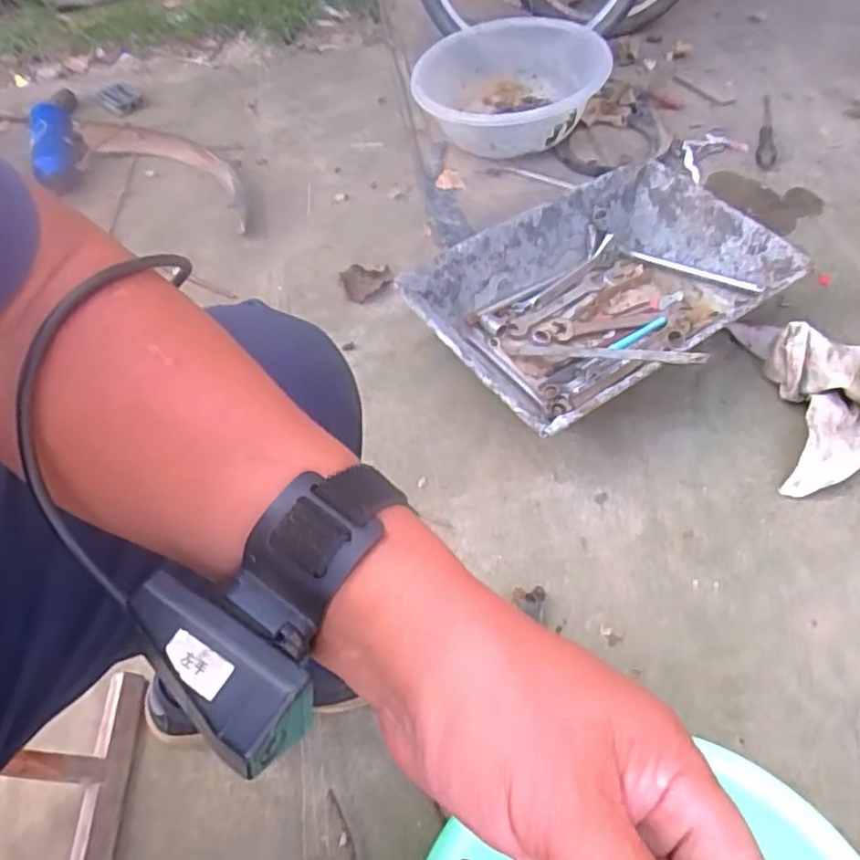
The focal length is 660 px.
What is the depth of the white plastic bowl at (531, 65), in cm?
119.3
